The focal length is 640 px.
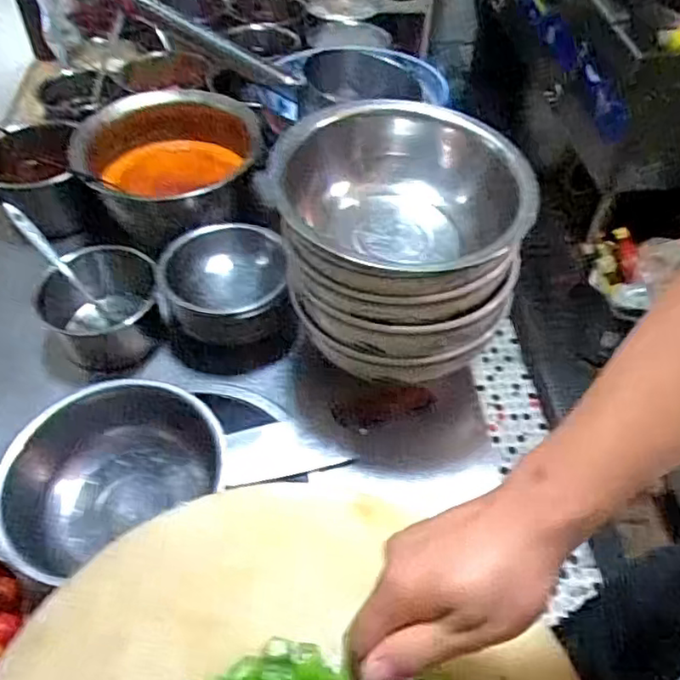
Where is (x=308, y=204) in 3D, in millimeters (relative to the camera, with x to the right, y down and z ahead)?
(-36, -151, 710)

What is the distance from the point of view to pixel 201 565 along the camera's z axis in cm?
53.3

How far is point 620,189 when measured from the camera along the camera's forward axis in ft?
5.73

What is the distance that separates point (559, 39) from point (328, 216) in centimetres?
186.3

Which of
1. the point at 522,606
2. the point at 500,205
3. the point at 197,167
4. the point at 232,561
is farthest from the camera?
the point at 197,167

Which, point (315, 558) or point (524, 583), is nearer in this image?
point (524, 583)

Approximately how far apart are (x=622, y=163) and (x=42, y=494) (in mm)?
1611

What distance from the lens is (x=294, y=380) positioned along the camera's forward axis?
0.82m

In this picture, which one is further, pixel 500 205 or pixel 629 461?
pixel 500 205

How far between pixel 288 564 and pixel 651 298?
154.1 centimetres

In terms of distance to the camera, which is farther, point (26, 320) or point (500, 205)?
point (26, 320)

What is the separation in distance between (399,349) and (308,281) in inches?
4.69

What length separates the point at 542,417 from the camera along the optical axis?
1.83m

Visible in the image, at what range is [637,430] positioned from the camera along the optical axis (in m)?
0.35

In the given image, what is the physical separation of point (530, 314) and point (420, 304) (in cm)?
149.9

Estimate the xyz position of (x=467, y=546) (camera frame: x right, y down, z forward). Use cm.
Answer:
(7.1, 11.6, 35.7)

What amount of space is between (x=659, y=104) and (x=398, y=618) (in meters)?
1.60

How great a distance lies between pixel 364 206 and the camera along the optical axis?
2.477ft

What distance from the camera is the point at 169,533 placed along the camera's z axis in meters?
0.55

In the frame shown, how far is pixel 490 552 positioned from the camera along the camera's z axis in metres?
0.35

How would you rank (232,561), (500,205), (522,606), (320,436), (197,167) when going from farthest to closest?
(197,167) → (320,436) → (500,205) → (232,561) → (522,606)

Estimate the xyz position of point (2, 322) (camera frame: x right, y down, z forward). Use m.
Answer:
(-0.509, -0.026, 0.959)

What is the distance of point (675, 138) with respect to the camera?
1615 millimetres
